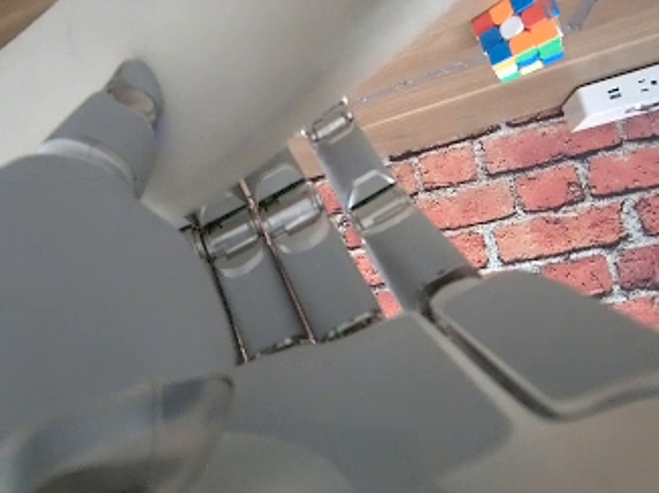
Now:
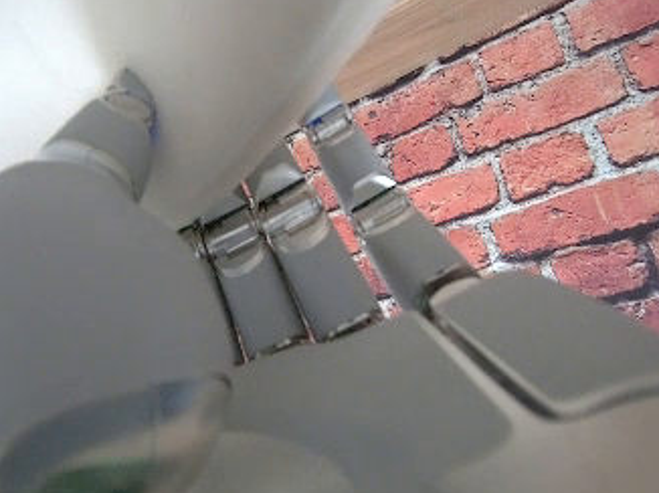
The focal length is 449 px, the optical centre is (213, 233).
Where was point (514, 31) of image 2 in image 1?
[445, 147]
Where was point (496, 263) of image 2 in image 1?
hidden
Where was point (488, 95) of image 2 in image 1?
[422, 193]
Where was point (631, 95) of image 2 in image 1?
[518, 213]
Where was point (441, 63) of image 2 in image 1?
[391, 159]
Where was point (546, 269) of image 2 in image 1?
hidden
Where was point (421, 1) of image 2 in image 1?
[383, 126]
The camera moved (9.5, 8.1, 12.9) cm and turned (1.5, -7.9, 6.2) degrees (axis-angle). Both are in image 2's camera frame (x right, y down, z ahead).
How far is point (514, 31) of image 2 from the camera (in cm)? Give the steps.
In image 1: (445, 147)
Lens distortion: small, but non-square pixels can throw off triangulation
Depth by eye ≈ 60.2 cm
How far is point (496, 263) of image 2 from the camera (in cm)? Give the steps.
In image 1: hidden, so can't triangulate
Depth by eye ≈ 58.8 cm
